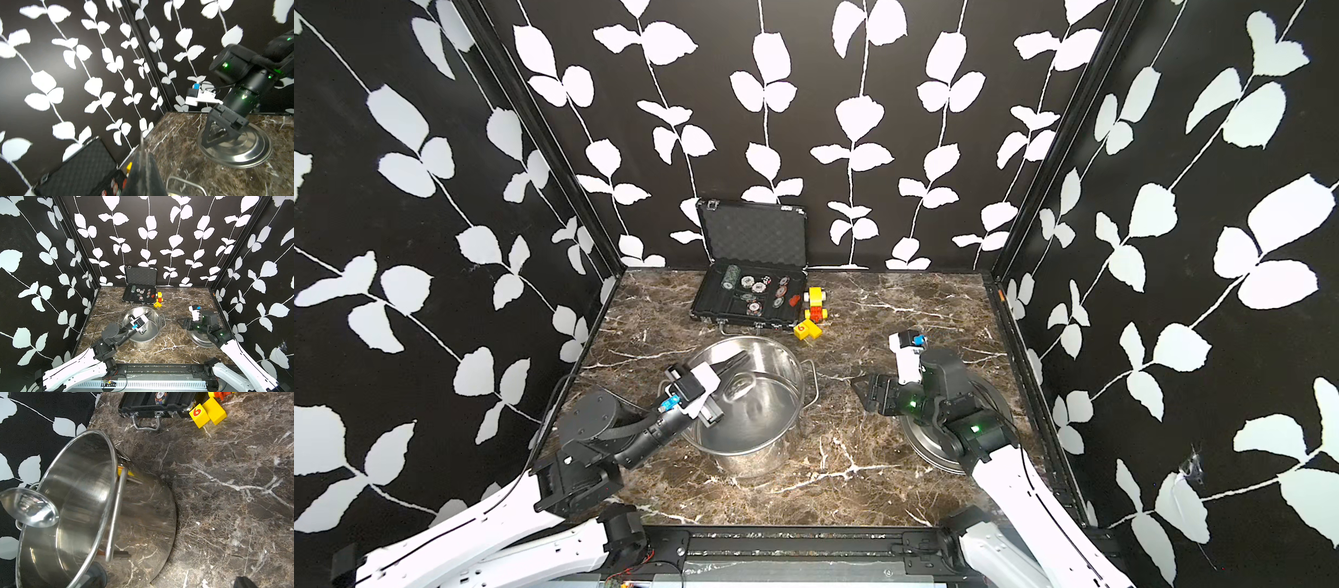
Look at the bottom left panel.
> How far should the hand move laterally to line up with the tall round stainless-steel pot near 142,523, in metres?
0.035 m to the left
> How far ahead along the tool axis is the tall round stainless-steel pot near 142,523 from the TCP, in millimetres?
139 mm
